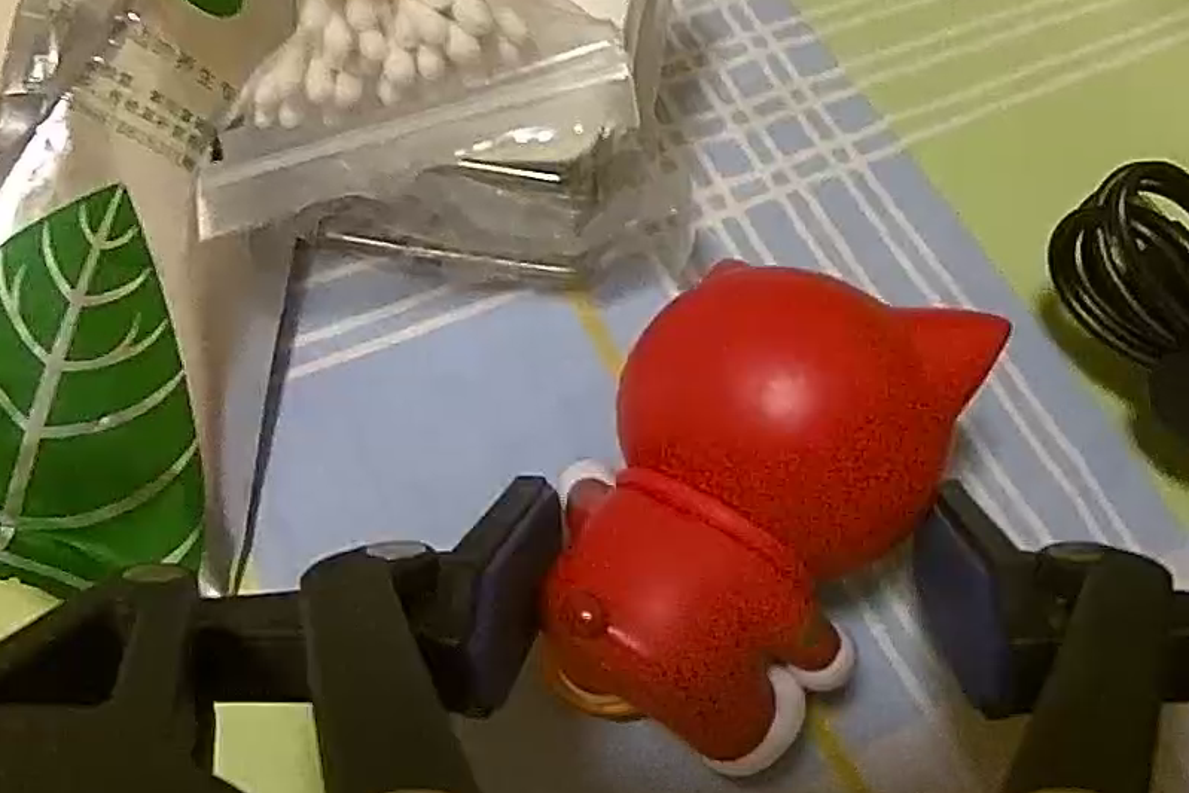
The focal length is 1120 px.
<question>Is the pixel column number of the red cat toy higher than that of the image's centre column? Format: JSON</question>
<answer>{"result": "yes"}</answer>
<question>Which vertical edge of the picture, right or left, is nearest to the red cat toy? Format: JSON</question>
<answer>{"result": "right"}</answer>
